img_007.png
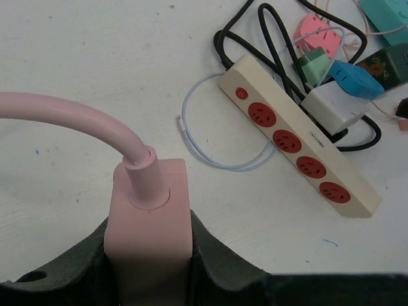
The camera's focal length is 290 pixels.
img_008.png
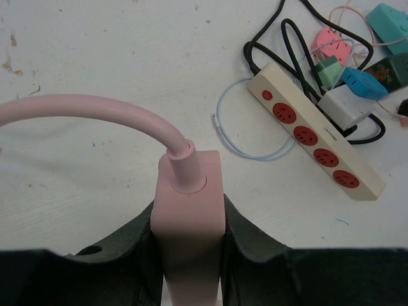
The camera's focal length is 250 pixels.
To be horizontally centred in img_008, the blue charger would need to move left.
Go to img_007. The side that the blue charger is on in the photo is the right.
